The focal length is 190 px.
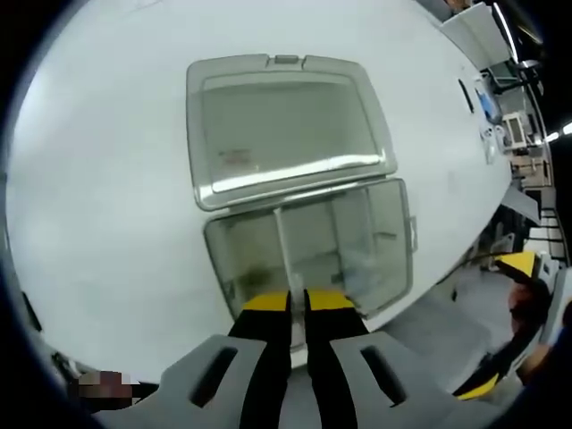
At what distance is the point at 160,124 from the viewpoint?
0.129m

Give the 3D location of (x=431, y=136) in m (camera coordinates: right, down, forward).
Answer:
(0.220, -0.115, 0.230)

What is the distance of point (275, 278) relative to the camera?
0.161 metres

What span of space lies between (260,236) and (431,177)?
0.253 meters

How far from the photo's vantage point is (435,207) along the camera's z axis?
0.231 meters

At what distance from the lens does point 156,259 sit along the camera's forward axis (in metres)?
0.131

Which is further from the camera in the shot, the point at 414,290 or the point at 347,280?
the point at 414,290

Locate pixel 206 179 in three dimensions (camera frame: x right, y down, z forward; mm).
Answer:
(-56, -18, 112)

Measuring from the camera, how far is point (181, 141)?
13.6 centimetres

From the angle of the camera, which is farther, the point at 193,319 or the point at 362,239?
the point at 362,239

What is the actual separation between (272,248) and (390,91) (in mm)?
253

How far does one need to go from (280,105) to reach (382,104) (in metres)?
0.144

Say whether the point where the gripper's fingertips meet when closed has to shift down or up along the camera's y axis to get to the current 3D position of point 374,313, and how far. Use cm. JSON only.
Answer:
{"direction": "down", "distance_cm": 4.3}

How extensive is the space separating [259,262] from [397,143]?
0.209 metres

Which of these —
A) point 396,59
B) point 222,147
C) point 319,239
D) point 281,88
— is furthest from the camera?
point 396,59

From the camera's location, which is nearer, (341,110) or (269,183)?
(269,183)

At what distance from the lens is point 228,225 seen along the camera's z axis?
149 millimetres

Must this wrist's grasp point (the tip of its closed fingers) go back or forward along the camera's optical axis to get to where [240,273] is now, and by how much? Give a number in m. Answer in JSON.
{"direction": "forward", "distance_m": 0.028}

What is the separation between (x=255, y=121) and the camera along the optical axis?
0.133 meters

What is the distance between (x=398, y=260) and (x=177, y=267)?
208mm

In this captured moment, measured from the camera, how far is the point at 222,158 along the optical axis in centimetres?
12.0

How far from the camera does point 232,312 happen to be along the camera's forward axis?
109 mm

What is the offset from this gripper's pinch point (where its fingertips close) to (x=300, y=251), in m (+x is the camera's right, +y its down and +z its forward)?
(0.008, -0.011, 0.044)

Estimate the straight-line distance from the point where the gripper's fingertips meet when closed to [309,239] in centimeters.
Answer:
5.3

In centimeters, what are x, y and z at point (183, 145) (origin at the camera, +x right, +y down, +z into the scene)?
(-9.5, -5.4, 13.7)

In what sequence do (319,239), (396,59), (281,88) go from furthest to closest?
1. (396,59)
2. (319,239)
3. (281,88)

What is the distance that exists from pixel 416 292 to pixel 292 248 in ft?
0.714
